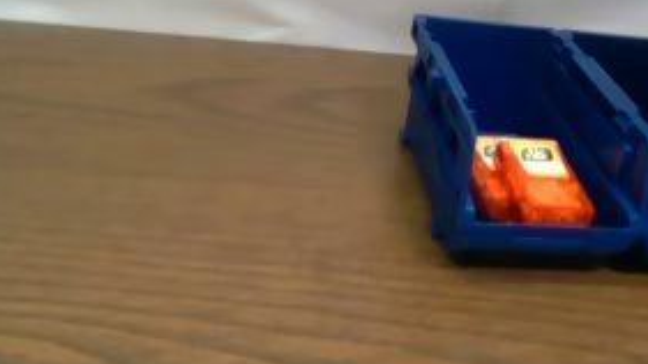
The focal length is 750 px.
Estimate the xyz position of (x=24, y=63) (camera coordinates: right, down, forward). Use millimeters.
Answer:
(-207, -82, 518)

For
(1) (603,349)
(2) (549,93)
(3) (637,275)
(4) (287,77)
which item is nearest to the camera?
(1) (603,349)

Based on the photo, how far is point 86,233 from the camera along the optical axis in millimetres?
379

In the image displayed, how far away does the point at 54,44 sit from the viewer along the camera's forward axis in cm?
54.7

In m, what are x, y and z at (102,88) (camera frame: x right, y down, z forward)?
(-0.149, -0.063, 0.505)

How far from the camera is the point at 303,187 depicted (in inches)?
17.24

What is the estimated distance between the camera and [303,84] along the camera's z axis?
21.73 inches

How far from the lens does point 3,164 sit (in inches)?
16.51

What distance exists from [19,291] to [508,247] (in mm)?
234

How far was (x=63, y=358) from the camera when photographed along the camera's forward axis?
0.31 meters

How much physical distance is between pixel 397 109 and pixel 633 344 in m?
0.24

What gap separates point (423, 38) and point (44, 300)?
9.67 inches

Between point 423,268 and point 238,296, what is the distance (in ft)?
0.33

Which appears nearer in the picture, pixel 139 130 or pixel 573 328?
pixel 573 328

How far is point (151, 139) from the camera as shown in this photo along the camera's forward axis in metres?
0.46

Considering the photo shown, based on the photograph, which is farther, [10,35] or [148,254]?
[10,35]

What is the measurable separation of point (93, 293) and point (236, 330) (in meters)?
0.07

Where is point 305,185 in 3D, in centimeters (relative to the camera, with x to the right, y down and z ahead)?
(-1.0, 0.2, 44.0)

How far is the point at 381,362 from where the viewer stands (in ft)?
1.09

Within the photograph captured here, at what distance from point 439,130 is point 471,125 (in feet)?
0.14

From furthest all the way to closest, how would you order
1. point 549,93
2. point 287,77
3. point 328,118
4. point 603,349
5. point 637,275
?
point 287,77
point 328,118
point 549,93
point 637,275
point 603,349

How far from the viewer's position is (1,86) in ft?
1.61
